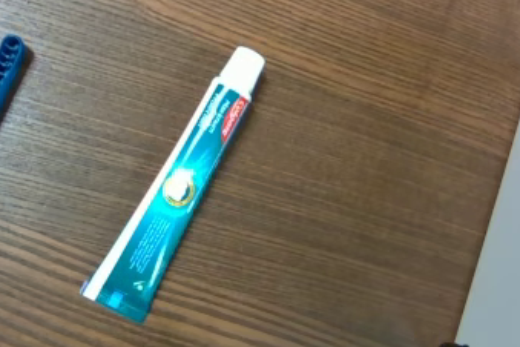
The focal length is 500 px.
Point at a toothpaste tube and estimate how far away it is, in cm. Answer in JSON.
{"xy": [120, 287], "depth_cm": 24.5}
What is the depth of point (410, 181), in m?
0.270
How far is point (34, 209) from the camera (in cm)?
24.7
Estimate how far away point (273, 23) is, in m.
0.262
